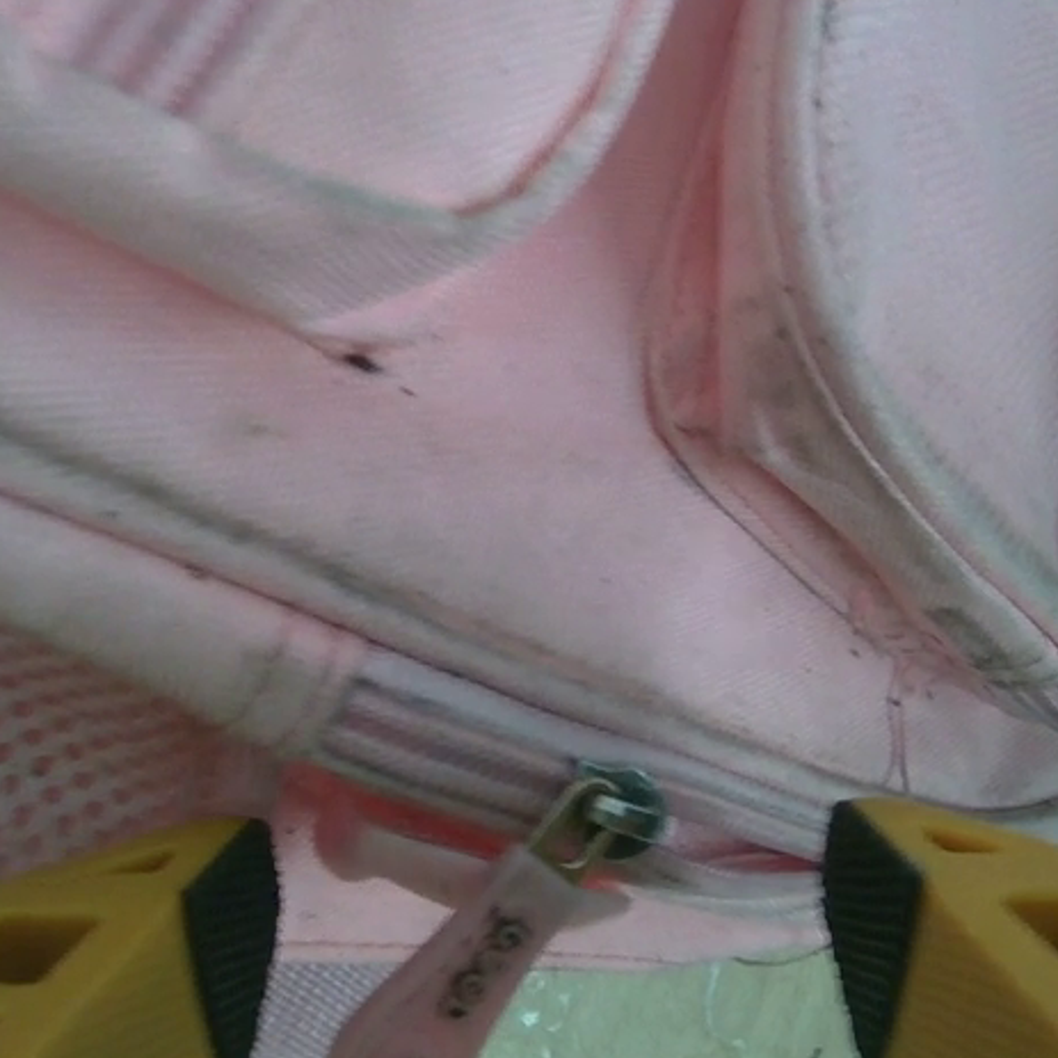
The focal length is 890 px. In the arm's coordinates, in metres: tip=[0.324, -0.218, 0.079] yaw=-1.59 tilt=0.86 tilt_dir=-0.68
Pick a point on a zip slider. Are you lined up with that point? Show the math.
Zip slider: at (428, 1020)
Going straight down, the gripper lands at: (540, 842)
Offset right in the picture ≈ -0.010 m
Offset up in the picture ≈ -0.016 m
Picture right, in the arm's axes = (cos(yaw), sin(yaw)) = (cos(-1.59), sin(-1.59)) = (-0.019, -1.000)
Picture up, in the arm's axes = (-sin(yaw), cos(yaw)) = (1.000, -0.019)
Move = offset right × picture right + offset up × picture up = -0.010 × (-0.019, -1.000) + (-0.016) × (1.000, -0.019) = (-0.016, 0.010) m
Target = tip + move = (0.324, -0.218) + (-0.016, 0.010) = (0.308, -0.208) m
Length of the move = √((-0.016)² + 0.010²) = 0.019 m
Lined up (within 0.02 m)? 0.019 < 0.02, so yes
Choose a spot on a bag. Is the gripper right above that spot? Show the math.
Bag: at (387, 410)
Going straight down, the gripper lands at: (540, 842)
Offset right in the picture ≈ -0.023 m
Offset up in the picture ≈ 0.042 m
Picture right, in the arm's axes = (cos(yaw), sin(yaw)) = (cos(-1.59), sin(-1.59)) = (-0.019, -1.000)
Picture up, in the arm's axes = (-sin(yaw), cos(yaw)) = (1.000, -0.019)
Move = offset right × picture right + offset up × picture up = -0.023 × (-0.019, -1.000) + 0.042 × (1.000, -0.019) = (0.042, 0.022) m
Target = tip + move = (0.324, -0.218) + (0.042, 0.022) = (0.366, -0.196) m
Length of the move = √(0.042² + 0.022²) = 0.047 m
Lined up (within 0.02 m)? 0.047 ≥ 0.02, so no
